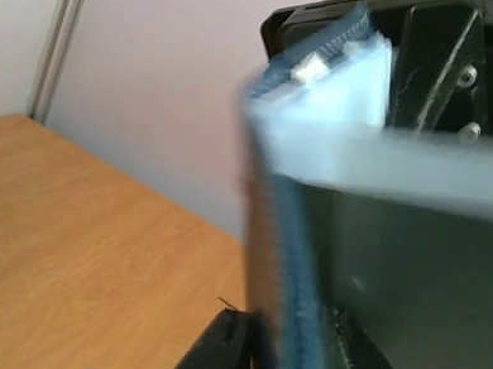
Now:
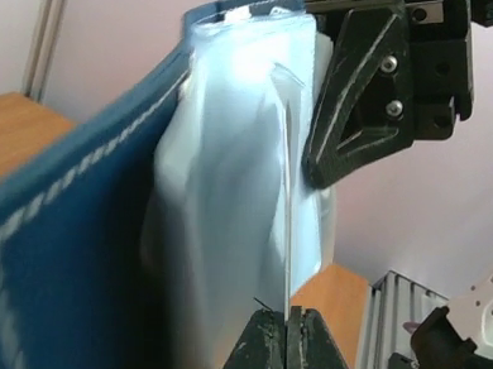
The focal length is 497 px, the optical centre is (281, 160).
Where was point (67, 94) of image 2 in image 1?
[72, 116]
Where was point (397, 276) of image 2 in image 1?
hidden
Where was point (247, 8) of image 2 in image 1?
moved
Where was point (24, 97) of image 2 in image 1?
[28, 119]
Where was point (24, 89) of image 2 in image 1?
[29, 109]
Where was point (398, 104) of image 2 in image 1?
moved
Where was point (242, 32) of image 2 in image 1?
moved
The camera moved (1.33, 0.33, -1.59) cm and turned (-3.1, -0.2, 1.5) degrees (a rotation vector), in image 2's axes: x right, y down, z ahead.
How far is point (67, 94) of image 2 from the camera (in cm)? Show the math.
In image 1: (72, 116)
Lens distortion: small
Without the rotation = (72, 116) rotated by (3.1, 0.2, -1.5) degrees = (71, 94)
Shift in x = 71 − 67 = 4 px, too small to triangulate
Depth by eye ≈ 89.5 cm
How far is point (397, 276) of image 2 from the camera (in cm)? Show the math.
In image 1: hidden, so can't triangulate
Depth by eye ≈ 85.5 cm
